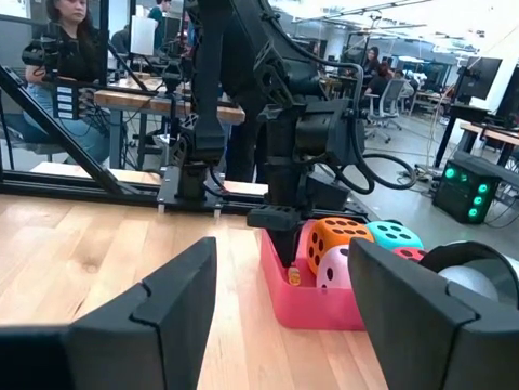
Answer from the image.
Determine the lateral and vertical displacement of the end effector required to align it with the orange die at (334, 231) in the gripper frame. Right: 10.8 cm and down: 18.4 cm.
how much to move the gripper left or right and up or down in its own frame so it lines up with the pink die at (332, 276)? Right: 8.8 cm and down: 20.4 cm.
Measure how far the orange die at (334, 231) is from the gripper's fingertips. 43.1 cm.
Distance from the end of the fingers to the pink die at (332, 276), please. 36.3 cm.
